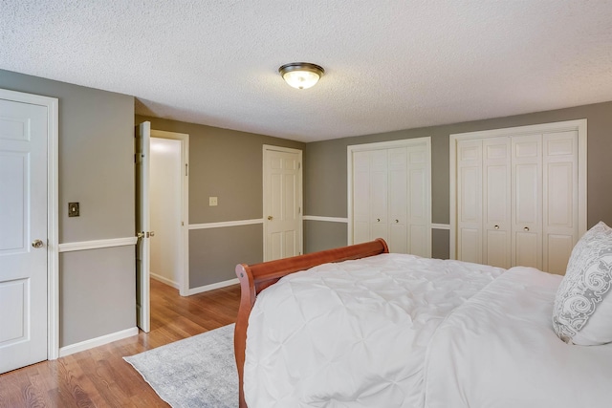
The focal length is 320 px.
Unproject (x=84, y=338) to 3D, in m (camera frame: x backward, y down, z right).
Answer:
(-2.78, 1.15, -1.89)

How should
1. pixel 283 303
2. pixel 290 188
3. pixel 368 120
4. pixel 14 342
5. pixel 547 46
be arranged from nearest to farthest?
1. pixel 283 303
2. pixel 547 46
3. pixel 14 342
4. pixel 368 120
5. pixel 290 188

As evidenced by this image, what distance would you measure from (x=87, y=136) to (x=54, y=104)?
31 cm

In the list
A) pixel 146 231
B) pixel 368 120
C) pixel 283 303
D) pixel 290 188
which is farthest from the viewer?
pixel 290 188

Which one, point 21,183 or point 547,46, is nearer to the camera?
point 547,46

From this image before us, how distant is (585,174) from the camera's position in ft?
11.0

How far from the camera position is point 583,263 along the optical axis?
126cm

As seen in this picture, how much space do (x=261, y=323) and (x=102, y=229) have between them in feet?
6.46

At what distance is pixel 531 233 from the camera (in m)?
3.76

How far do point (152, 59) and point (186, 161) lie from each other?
2045 millimetres

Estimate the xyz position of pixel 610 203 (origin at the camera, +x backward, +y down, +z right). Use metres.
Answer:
(-3.24, -0.01, 3.04)

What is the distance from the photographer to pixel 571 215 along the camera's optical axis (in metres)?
3.50

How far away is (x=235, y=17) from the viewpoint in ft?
5.62

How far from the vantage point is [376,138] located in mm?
4969

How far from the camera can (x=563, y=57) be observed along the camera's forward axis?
7.27ft

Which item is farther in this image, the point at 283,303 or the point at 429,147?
the point at 429,147

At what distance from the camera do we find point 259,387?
5.38 feet

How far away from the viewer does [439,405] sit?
1.14 m

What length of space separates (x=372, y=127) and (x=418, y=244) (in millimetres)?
1775

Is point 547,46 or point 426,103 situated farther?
point 426,103

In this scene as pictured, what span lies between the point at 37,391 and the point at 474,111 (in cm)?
456

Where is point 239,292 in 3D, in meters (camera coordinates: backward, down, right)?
(-4.32, 1.18, -0.89)

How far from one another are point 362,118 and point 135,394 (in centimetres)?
349
